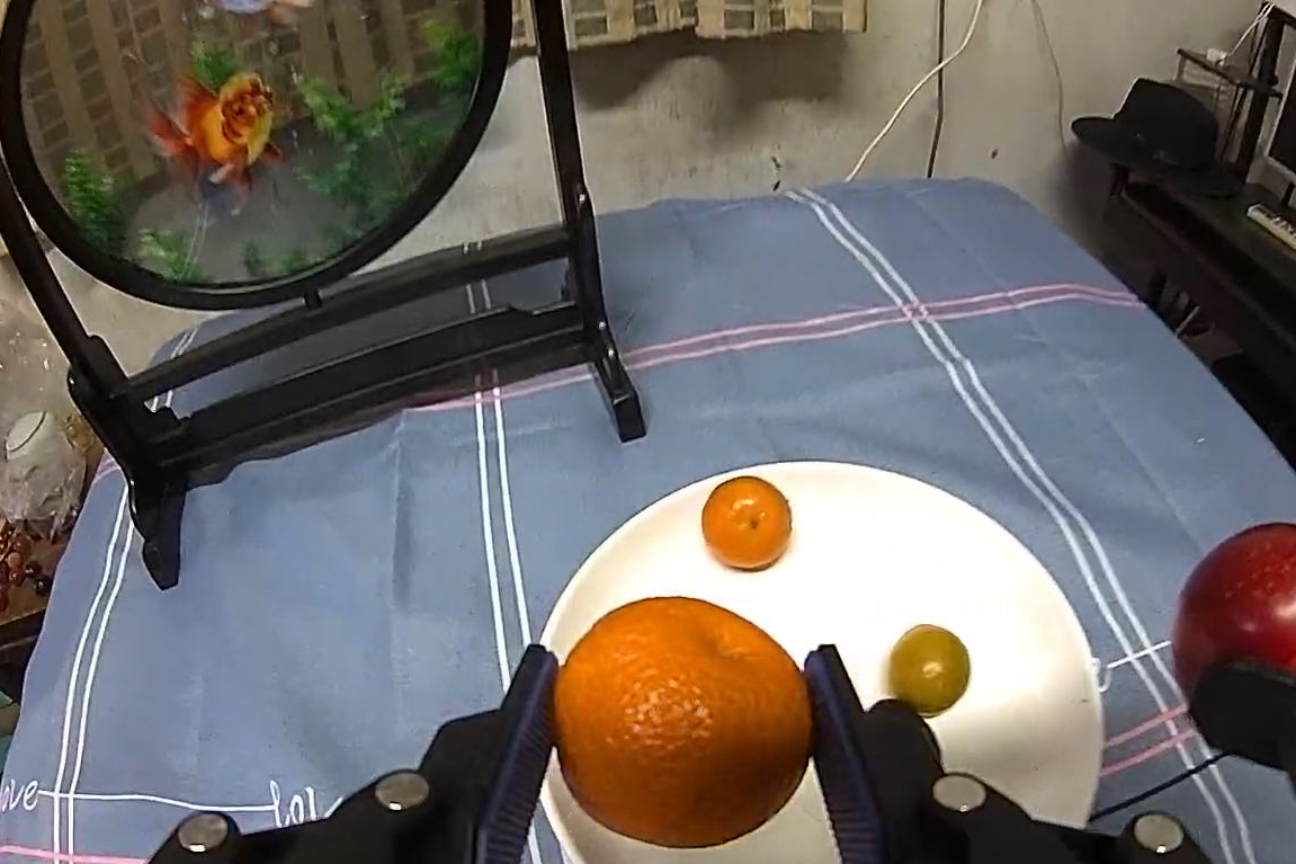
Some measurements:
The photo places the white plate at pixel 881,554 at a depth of 344 mm.
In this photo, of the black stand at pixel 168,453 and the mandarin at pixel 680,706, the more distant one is the black stand.
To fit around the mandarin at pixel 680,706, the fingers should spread 41 mm.
